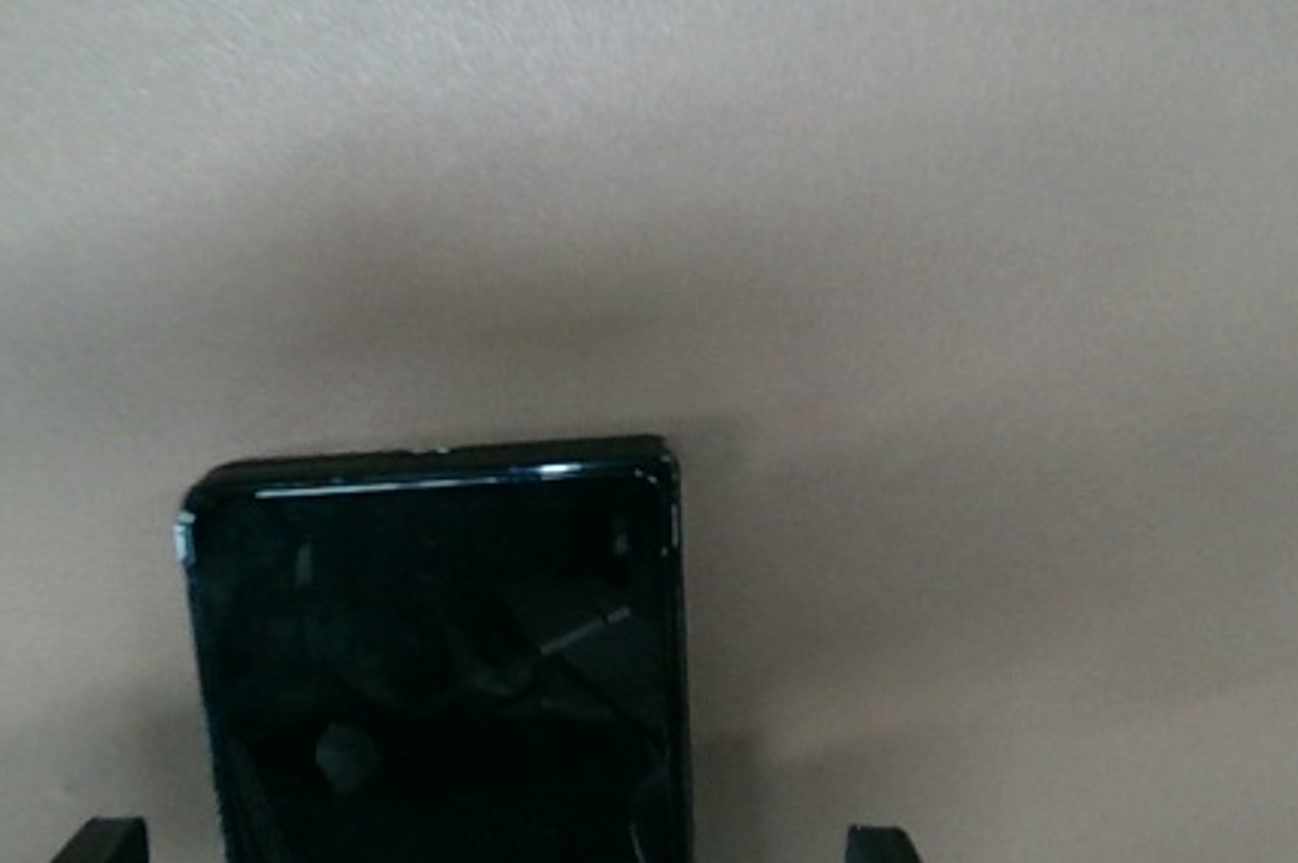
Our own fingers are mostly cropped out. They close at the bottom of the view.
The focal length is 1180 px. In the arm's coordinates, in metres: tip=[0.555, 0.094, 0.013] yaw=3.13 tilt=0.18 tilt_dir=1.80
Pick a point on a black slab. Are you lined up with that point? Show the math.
Black slab: pixel (448, 770)
Where the gripper would land: (501, 834)
Error right in the picture ≈ -0.007 m
Error up in the picture ≈ 0.011 m
Picture right, in the arm's axes = (cos(yaw), sin(yaw)) = (cos(3.13), sin(3.13)) = (-1.000, 0.012)
Picture up, in the arm's axes = (-sin(yaw), cos(yaw)) = (-0.012, -1.000)
Move = error right * picture right + error up * picture up = -0.007 * (-1.000, 0.012) + 0.011 * (-0.012, -1.000) = (0.007, -0.011) m
Target = tip + move = (0.555, 0.094) + (0.007, -0.011) = (0.562, 0.083) m
Length of the move = sqrt(0.007^2 + (-0.011)^2) = 0.013 m
Lined up (within 0.02 m)? 0.013 < 0.02, so yes
